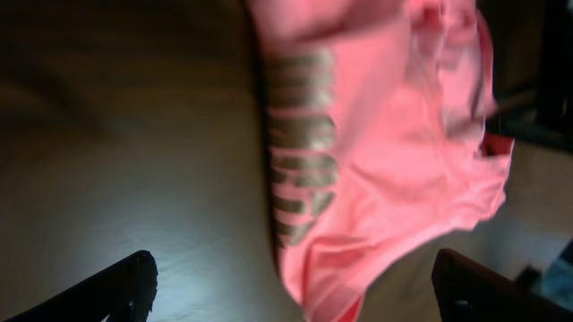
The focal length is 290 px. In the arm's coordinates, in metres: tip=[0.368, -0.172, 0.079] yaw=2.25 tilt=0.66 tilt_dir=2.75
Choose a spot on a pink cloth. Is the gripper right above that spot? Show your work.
Pink cloth: at (390, 169)
Going straight down, the gripper lands at: (199, 198)
Error right in the picture ≈ 0.117 m
Error up in the picture ≈ 0.013 m
Picture right, in the arm's axes = (cos(yaw), sin(yaw)) = (cos(2.25), sin(2.25)) = (-0.628, 0.778)
Picture up, in the arm's axes = (-sin(yaw), cos(yaw)) = (-0.778, -0.628)
Move = error right * picture right + error up * picture up = 0.117 * (-0.628, 0.778) + 0.013 * (-0.778, -0.628) = (-0.084, 0.083) m
Goal = tip + move = (0.368, -0.172) + (-0.084, 0.083) = (0.284, -0.089) m
Distance to move = sqrt((-0.084)^2 + 0.083^2) = 0.118 m
Lined up (within 0.02 m)? 0.118 >= 0.02, so no
